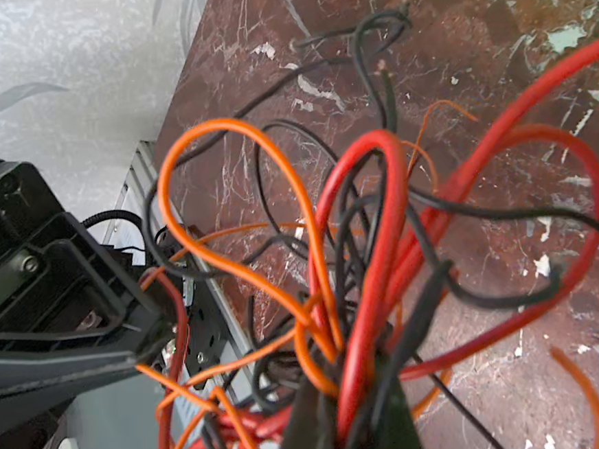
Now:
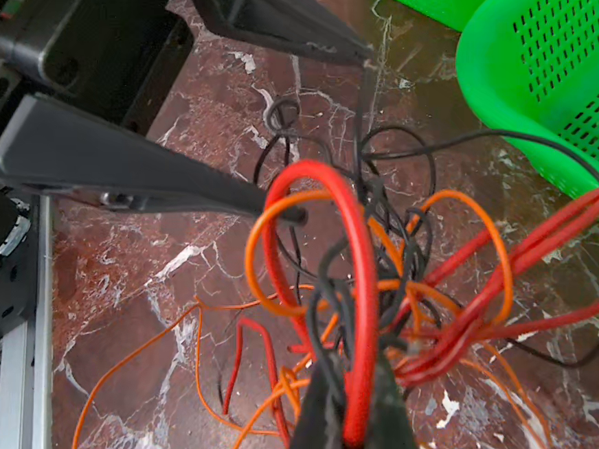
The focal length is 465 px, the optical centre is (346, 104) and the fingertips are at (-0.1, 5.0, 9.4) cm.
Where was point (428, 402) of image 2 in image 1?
[526, 225]
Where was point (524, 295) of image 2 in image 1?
[567, 88]
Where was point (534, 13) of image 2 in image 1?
out of view
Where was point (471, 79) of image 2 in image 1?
out of view
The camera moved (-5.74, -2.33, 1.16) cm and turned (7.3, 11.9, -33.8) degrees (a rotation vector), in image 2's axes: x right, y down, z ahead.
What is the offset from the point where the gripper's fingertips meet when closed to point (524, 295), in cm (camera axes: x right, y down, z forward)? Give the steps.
In image 1: (567, 88)
Lens distortion: small
With the camera's turn undone = (567, 88) rotated by (-7.3, -11.9, 33.8) degrees = (423, 236)
Disparity in x = 423 - 524 = -101 px
Pixels from centre = 423 - 346 = 77 px
Depth = (focal length × move right - pixels from centre × move ahead) / disparity = (465 × (-5.74) - 77 × 1.16) / (-101) = (-2669.1 - 89.32) / (-101) = -2758.42 / (-101) = 27.3 cm
Right of the camera ≈ 10.5 cm
Down from the camera ≈ 10.5 cm
Offset = (right, down, depth) - fingertips = (10.5, 10.5, 27.3) - (-0.1, 5.0, 9.4) = (10.6, 5.5, 17.9) cm
Is that point where the fingertips would close? no
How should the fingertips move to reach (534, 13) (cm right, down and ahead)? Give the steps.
In image 1: out of view, so can't triangulate
Depth by eye ≈ 29.7 cm
Right of the camera ≈ 12.1 cm
Down from the camera ≈ -5.5 cm
Offset = (right, down, depth) - fingertips = (12.1, -5.5, 29.7) - (-0.1, 5.0, 9.4) = (12.2, -10.5, 20.3) cm
Is that point where the fingertips would close? no
